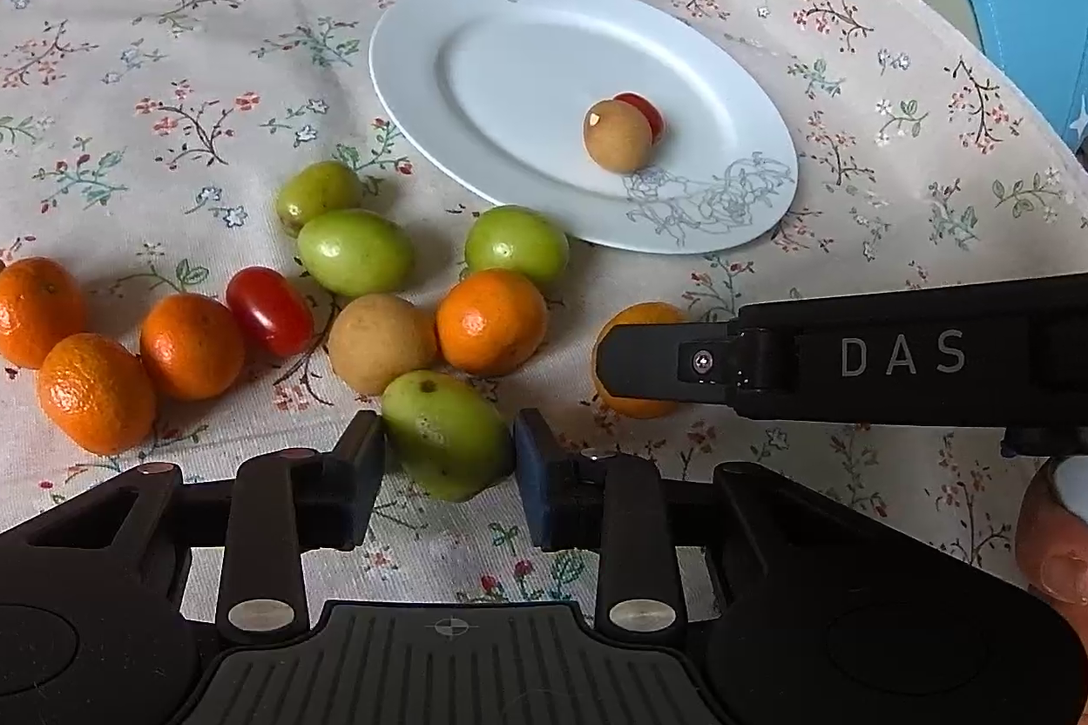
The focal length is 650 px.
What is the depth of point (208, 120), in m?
0.247
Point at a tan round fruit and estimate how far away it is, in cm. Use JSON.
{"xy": [618, 136], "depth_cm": 24.3}
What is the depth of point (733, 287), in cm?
23.0
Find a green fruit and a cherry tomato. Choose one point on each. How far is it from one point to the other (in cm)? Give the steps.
Green fruit: at (447, 433), depth ≈ 14.1 cm
Cherry tomato: at (269, 310), depth ≈ 17.9 cm
Gap in the image plane ≈ 5.6 cm
Depth gap = 17.9 - 14.1 = 3.8 cm
Total distance = sqrt(gap in the image plane^2 + depth gap^2) = sqrt(5.6^2 + 3.8^2) = 6.8 cm
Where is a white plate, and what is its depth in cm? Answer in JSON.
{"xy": [496, 78], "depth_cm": 28.7}
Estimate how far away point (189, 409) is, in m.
0.170
